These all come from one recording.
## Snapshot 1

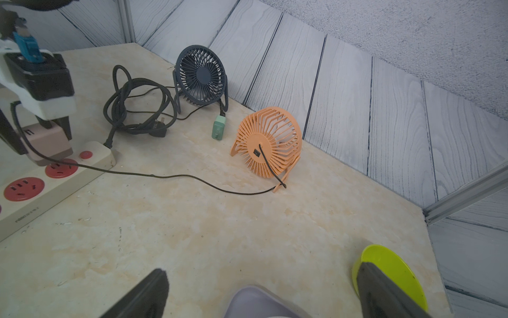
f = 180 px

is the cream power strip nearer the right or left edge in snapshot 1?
left
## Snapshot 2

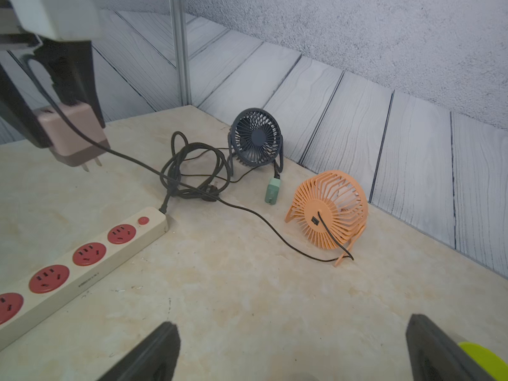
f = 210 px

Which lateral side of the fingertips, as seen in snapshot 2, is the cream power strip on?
left
